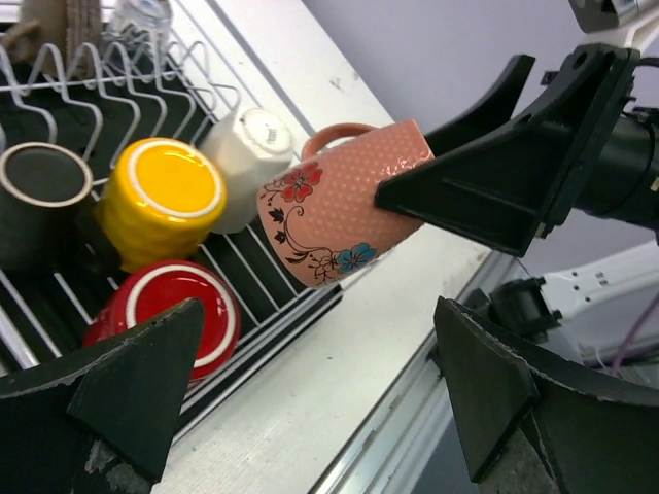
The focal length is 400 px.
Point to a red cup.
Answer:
[165, 304]

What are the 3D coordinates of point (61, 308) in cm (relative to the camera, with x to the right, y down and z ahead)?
(-21.0, 4.4, 30.3)

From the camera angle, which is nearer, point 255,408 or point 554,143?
point 554,143

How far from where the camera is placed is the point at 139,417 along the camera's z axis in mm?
105

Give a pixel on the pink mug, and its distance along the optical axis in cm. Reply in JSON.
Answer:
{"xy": [340, 206], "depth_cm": 22.5}

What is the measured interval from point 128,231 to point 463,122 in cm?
25.1

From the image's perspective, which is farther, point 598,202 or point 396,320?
point 396,320

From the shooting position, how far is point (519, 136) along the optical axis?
19.0 cm

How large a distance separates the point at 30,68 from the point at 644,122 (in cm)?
49.0

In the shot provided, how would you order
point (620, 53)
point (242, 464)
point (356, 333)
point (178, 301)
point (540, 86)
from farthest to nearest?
point (540, 86)
point (356, 333)
point (242, 464)
point (178, 301)
point (620, 53)

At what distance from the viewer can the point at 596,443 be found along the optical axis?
6.3cm

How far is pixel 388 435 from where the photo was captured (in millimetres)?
471

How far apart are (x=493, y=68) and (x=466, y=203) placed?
0.66 metres

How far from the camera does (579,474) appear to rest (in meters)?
0.07

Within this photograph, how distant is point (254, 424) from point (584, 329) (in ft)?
2.40

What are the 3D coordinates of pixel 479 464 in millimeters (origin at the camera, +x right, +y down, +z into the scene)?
(38, 57, 106)

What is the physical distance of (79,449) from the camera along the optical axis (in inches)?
3.24

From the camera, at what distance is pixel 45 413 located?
0.235 feet

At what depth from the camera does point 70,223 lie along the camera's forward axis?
0.27 meters
